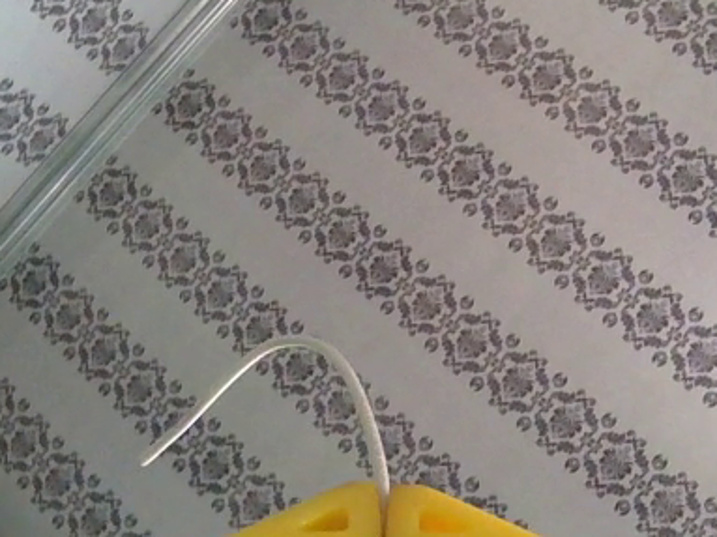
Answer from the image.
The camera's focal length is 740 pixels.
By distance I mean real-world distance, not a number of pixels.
What's the distance between point (322, 262) and point (470, 472)? A rough figure will do. ~26 cm
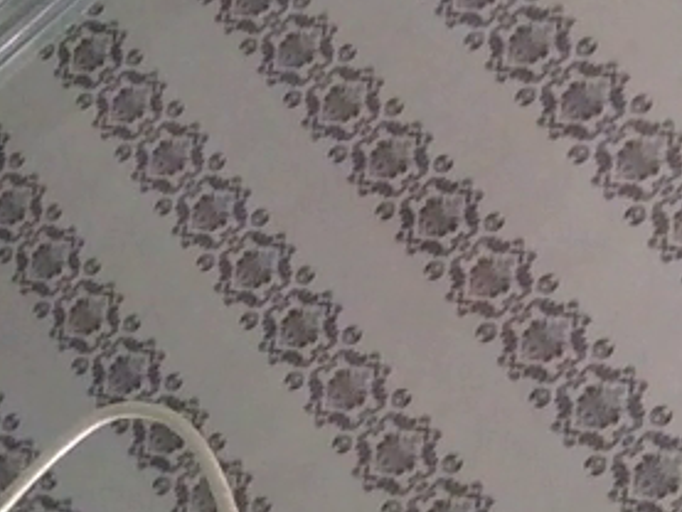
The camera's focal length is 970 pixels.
What's the distance between point (235, 139) and point (574, 18)? A rough figure will do. ~27 cm
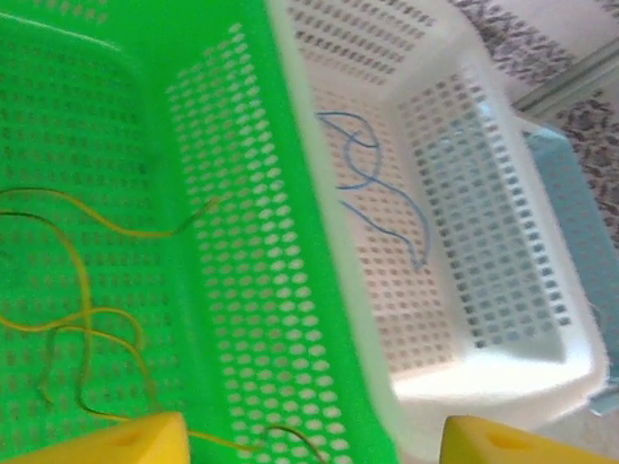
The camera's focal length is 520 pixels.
What's the distance between point (125, 183) and point (377, 220)? A rough figure will do. ~21 cm
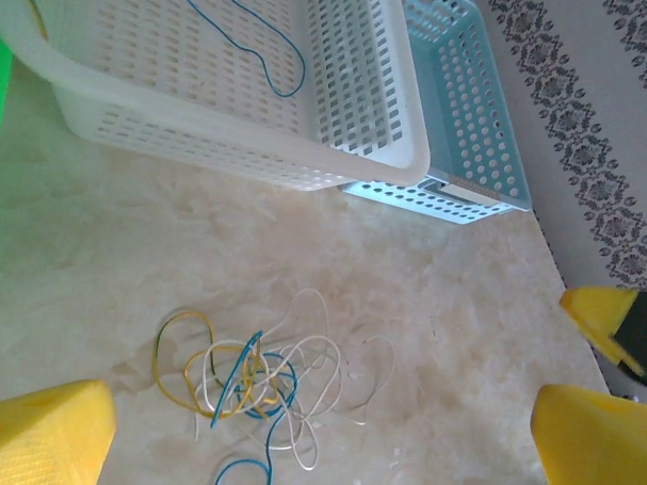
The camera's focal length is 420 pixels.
What's the distance between point (400, 100) and point (60, 19)? A rough figure will do. ~24 cm
